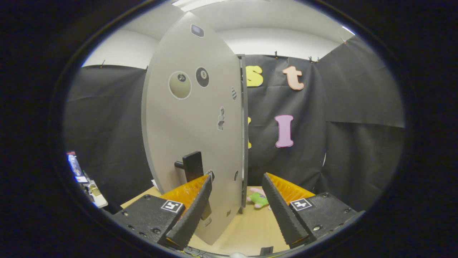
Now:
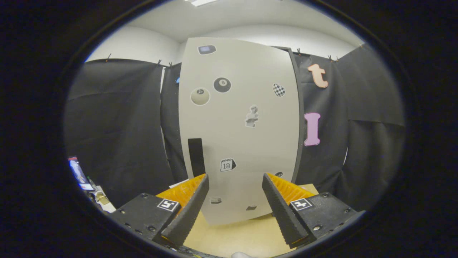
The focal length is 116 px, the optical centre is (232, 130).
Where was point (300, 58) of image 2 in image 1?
[276, 61]
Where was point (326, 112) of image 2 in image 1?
[301, 114]
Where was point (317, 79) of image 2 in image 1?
[292, 81]
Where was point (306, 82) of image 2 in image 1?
[279, 85]
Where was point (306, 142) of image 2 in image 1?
[278, 144]
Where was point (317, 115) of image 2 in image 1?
[290, 117]
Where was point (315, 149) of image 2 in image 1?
[288, 150]
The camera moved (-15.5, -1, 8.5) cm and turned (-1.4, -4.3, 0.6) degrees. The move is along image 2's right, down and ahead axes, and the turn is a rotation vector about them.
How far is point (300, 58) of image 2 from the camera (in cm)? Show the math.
Same point in image 1: (276, 61)
Lens distortion: too large to triangulate
Estimated depth ≈ 72.3 cm
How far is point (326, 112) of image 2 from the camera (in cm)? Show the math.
Same point in image 1: (301, 114)
Lens distortion: too large to triangulate
Estimated depth ≈ 72.6 cm
